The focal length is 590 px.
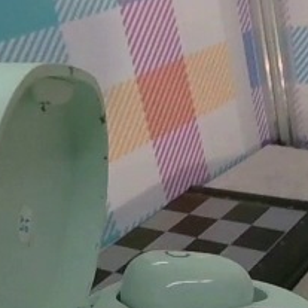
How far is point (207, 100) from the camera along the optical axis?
83.7cm

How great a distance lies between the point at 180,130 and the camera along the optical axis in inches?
31.80

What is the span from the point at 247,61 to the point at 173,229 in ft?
1.243

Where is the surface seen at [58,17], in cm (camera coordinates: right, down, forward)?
(-10.5, -15.2, 66.3)

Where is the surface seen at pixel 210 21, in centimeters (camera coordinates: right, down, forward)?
(8.1, -18.7, 82.6)

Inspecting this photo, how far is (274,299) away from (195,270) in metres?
0.013

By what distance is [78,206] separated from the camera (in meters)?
0.096

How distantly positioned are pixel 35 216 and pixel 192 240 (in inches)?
19.90

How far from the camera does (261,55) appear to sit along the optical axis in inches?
35.19

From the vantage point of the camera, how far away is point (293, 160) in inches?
32.13

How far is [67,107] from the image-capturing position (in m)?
0.089

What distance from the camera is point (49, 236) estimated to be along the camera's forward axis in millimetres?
85

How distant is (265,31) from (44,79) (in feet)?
2.751

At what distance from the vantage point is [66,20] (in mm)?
671

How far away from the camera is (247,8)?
874 millimetres

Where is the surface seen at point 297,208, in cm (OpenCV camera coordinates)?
(14.7, 5.7, 59.0)

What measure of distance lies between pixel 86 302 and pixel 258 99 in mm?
854
